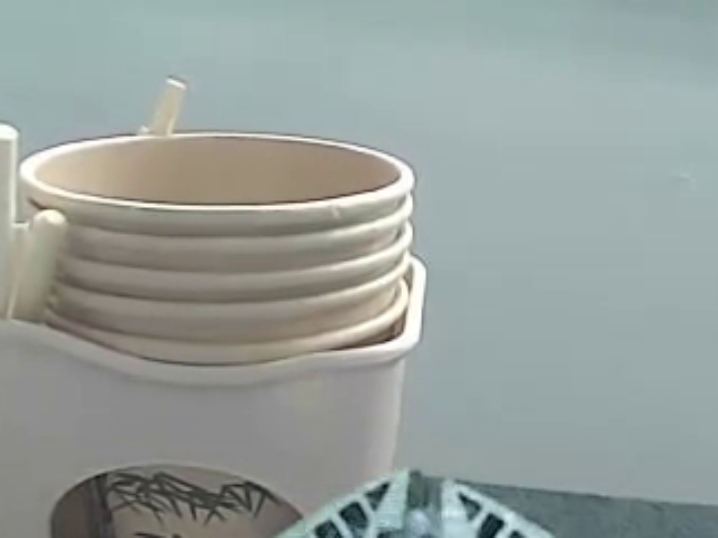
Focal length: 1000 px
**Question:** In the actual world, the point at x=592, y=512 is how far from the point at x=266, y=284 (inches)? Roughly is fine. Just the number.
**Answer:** 13

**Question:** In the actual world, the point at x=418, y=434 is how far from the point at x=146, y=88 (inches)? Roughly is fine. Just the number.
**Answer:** 8

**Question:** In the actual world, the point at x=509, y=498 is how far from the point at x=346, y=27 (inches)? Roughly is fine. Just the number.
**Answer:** 9

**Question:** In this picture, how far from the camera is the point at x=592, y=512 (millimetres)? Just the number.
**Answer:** 453

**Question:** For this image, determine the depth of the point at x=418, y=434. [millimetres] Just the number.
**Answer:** 480

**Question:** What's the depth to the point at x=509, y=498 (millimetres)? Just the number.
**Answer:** 467

